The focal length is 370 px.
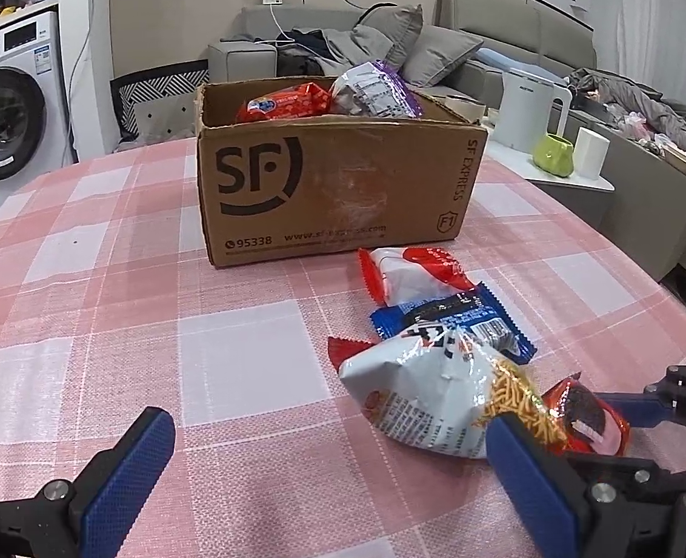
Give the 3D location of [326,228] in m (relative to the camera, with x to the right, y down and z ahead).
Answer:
(-0.014, -0.044, 0.325)

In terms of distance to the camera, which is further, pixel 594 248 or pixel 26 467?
pixel 594 248

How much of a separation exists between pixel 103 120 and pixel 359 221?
1988 millimetres

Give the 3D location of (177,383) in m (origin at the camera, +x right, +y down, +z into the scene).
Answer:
(-0.116, 0.072, 0.235)

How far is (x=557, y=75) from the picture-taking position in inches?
108.07

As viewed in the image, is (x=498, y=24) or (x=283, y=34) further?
(x=498, y=24)

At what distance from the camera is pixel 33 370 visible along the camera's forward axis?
8.64 inches

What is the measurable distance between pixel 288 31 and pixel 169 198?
2014mm

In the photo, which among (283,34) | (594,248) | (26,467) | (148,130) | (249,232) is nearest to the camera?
(26,467)

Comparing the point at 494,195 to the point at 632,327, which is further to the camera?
the point at 494,195

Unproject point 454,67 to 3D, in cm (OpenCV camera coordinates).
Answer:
(69.5, -132.1, 198.6)

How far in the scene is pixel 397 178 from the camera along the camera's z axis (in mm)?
313

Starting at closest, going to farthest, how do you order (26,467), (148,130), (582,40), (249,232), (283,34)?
(26,467)
(249,232)
(283,34)
(148,130)
(582,40)

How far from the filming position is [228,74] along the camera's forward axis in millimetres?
1444

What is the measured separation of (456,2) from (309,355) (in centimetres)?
295.0

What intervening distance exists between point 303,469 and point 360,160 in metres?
0.23

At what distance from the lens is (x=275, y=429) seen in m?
0.22

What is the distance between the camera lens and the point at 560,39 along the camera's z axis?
100.11 inches

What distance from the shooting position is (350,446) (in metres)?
0.21

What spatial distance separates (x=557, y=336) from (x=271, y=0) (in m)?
2.35

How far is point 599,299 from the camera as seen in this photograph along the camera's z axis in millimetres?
354

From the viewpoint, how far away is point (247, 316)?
0.956 feet

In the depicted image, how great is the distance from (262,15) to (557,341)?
2259 millimetres
